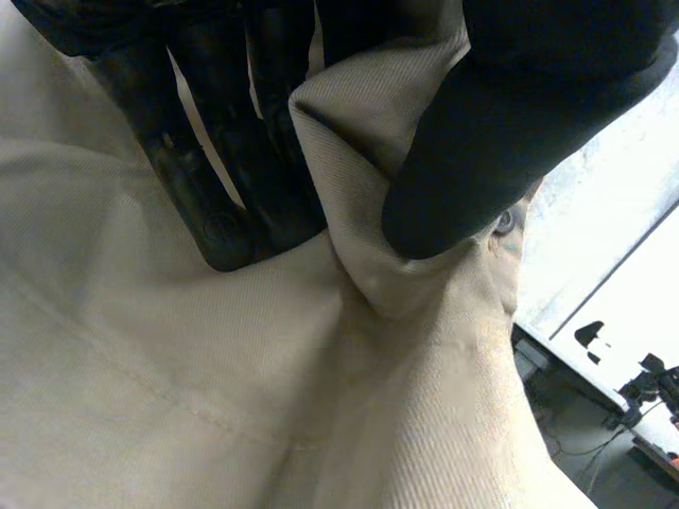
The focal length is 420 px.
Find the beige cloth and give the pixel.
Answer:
[350,169]

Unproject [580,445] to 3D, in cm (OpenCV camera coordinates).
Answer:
(77.1, 60.3, 132.4)

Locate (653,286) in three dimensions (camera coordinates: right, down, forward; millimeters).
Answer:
(1608, 148, 2124)

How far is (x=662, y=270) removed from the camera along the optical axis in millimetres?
2100

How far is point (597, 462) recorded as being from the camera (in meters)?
1.296

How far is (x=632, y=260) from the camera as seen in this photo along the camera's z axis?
219.1 cm

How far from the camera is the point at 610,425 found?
4.279 feet

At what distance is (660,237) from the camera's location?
213.2 centimetres

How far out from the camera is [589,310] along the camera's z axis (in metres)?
2.319

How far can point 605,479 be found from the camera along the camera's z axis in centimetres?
127.7

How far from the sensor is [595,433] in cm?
131.4
